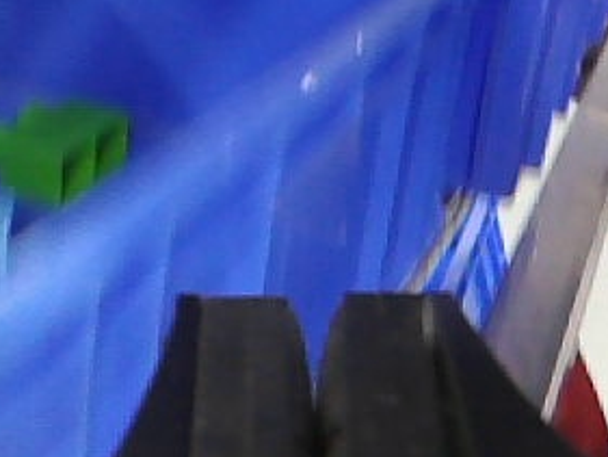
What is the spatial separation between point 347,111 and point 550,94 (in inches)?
11.71

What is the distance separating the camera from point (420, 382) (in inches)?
3.93

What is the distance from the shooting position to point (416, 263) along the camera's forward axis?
0.560 metres

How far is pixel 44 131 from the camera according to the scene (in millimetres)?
555

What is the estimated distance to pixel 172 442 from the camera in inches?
3.58

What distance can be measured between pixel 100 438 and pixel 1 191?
1.101 ft

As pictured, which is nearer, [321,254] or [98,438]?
[98,438]

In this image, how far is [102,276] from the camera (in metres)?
0.213

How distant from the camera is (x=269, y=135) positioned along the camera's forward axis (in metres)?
0.281

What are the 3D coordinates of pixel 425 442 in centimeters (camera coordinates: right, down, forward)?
(1.0, 1.8, 9.2)

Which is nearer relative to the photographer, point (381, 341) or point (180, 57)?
point (381, 341)

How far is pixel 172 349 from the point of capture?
107mm

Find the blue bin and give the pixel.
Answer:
[334,96]

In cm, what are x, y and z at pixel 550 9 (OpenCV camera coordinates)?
(12.8, -11.3, 54.8)

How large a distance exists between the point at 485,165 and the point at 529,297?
109mm

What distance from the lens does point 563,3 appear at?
1.830 ft

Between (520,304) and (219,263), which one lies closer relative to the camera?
(219,263)

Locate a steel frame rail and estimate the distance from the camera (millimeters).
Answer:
(583, 183), 637 millimeters

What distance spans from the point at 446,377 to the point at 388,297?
1.7 centimetres
